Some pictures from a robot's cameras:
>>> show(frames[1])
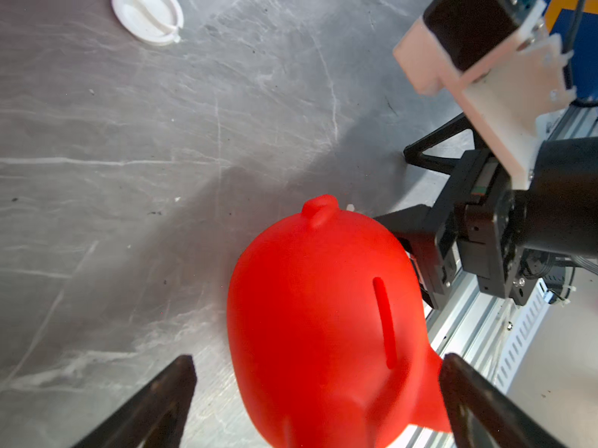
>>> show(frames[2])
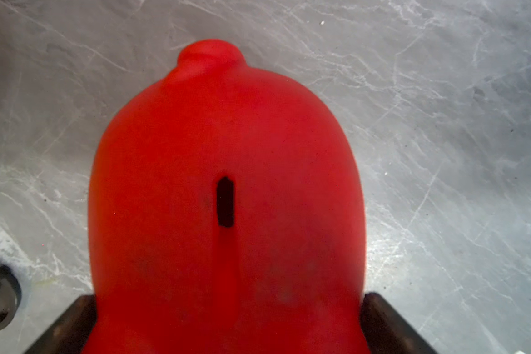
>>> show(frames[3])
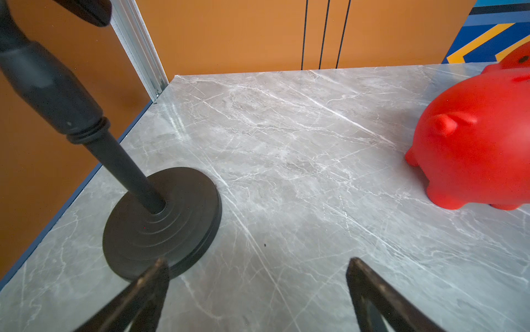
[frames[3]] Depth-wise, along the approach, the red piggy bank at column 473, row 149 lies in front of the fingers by 6.4 centimetres.
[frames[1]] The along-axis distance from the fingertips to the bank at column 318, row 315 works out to 0.7 centimetres.
